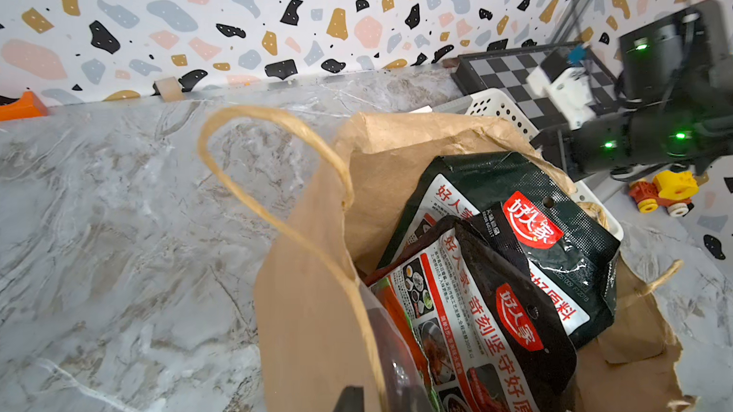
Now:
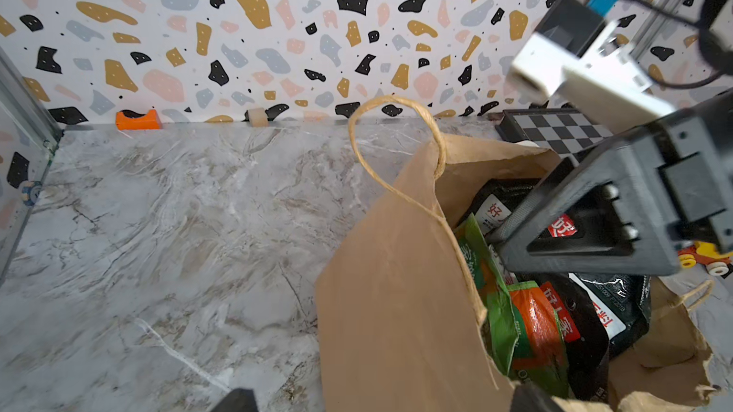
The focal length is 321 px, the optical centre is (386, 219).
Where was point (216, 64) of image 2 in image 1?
[96, 26]
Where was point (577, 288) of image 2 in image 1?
[537, 288]
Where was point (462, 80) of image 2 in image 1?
[410, 23]
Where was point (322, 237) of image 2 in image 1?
[260, 228]
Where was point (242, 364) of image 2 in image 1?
[176, 391]
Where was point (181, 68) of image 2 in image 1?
[50, 35]
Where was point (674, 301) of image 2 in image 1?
[641, 290]
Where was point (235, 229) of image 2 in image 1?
[153, 233]
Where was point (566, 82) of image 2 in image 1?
moved
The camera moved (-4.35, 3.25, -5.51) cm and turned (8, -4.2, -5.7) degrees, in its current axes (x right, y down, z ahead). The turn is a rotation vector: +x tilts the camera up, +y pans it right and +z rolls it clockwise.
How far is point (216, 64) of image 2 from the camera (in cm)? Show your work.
Match in image 1: (96, 26)
Lens distortion: small, but non-square pixels can throw off triangulation
Estimated depth ≈ 55.2 cm
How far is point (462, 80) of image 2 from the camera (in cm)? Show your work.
Match in image 1: (410, 23)
Lens distortion: small, but non-square pixels can throw off triangulation
Estimated depth ≈ 71.8 cm
